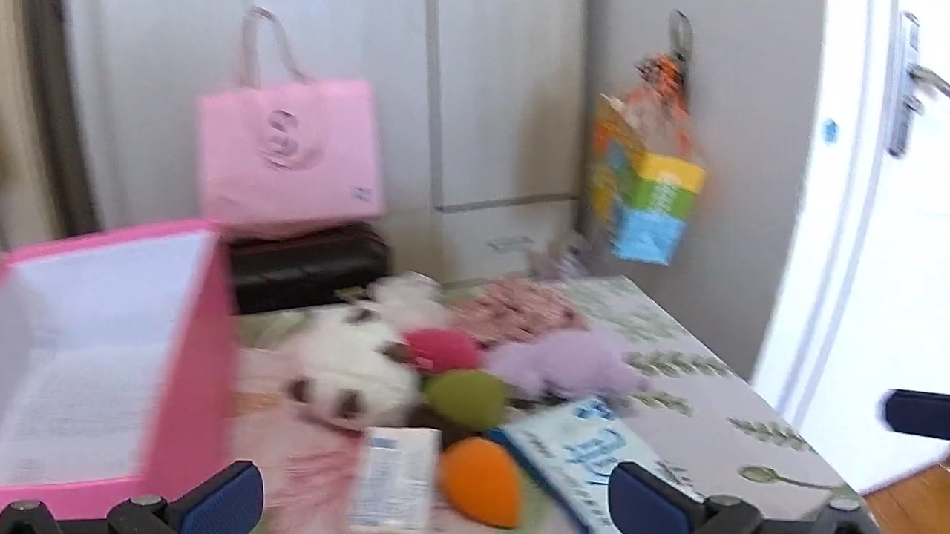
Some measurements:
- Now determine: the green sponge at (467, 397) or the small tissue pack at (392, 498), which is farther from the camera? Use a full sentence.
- From the camera's viewpoint, the farther of the green sponge at (467, 397) and the small tissue pack at (392, 498) is the green sponge.
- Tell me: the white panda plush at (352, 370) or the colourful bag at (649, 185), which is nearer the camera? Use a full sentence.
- Of the white panda plush at (352, 370) and the colourful bag at (649, 185), the lower depth value goes to the white panda plush.
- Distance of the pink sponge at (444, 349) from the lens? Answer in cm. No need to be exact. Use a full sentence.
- In camera coordinates, the pink sponge at (444, 349) has a depth of 38 centimeters.
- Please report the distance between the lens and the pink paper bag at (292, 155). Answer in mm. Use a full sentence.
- The range from the camera to the pink paper bag at (292, 155) is 902 millimeters.
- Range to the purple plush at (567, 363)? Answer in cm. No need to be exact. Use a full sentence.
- The distance between the lens and the purple plush at (567, 363) is 37 centimeters.
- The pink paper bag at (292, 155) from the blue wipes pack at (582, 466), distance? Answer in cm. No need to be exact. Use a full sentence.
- The distance from the pink paper bag at (292, 155) to the blue wipes pack at (582, 466) is 78 centimeters.
